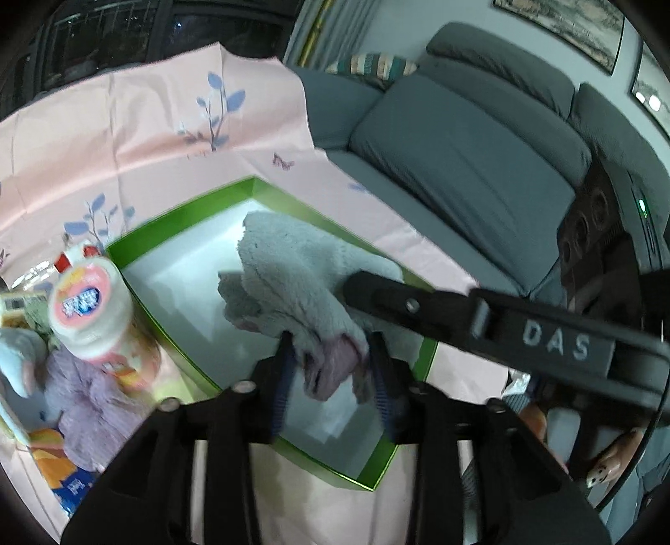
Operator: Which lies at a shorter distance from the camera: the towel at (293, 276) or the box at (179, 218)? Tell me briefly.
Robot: The closer one is the towel.
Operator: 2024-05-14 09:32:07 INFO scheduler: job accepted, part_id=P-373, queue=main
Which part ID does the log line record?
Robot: The log line records part ID P-373.
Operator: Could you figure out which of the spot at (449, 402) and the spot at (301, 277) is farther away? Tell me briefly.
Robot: It would be the spot at (301, 277).
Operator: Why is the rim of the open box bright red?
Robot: It's green, not red.
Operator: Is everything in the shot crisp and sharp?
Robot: No, the held item and gripper look blurry.
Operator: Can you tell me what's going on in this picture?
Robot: A black gripper holds a soft grey plush or cloth item over a green-rimmed box on a pink floral tablecloth, with assorted items to the left and a grey-blue sofa behind.
